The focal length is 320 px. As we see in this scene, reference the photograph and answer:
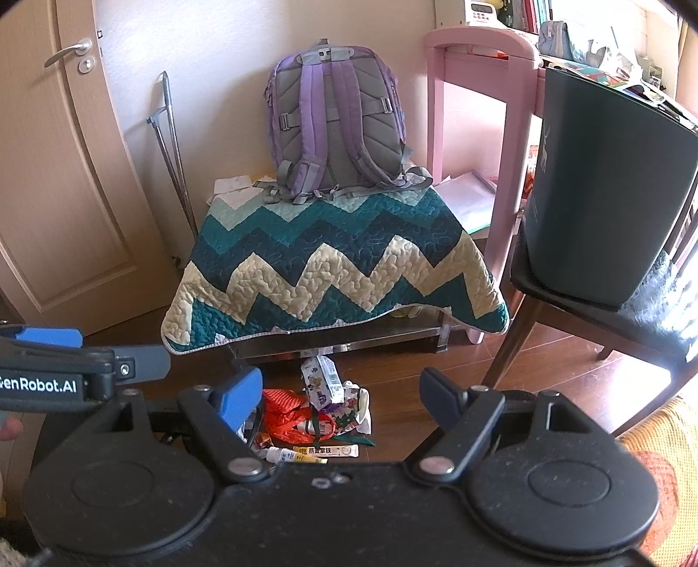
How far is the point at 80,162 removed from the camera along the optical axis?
676 mm

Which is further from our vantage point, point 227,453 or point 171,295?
point 171,295

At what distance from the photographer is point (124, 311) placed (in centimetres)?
105.6

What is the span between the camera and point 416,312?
0.840 m

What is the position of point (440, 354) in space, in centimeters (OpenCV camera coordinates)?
(27.0, 15.8, 87.9)

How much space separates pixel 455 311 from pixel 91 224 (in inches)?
44.60

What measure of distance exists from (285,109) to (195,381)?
2.657 feet

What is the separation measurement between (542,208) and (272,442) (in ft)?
2.420

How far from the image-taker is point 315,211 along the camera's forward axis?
2.452 feet

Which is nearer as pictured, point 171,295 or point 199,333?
point 199,333

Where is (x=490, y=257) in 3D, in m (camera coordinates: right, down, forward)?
(0.340, -0.097, 0.700)

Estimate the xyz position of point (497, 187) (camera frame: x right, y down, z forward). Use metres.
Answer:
(0.322, -0.232, 0.599)

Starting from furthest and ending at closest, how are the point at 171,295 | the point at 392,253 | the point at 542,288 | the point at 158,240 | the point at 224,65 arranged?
the point at 171,295
the point at 158,240
the point at 224,65
the point at 392,253
the point at 542,288

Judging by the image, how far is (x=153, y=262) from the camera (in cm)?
100.9

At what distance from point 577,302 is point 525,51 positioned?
1.400ft

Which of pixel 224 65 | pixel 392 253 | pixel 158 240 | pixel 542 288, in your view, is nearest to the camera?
pixel 542 288

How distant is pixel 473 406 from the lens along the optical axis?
0.082m

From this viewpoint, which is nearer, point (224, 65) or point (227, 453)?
point (227, 453)

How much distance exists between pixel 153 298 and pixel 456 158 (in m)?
1.215

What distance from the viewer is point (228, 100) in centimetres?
78.3

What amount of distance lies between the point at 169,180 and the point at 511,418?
3.685ft

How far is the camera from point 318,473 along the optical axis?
0.188 ft

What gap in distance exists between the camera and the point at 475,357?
0.861 metres
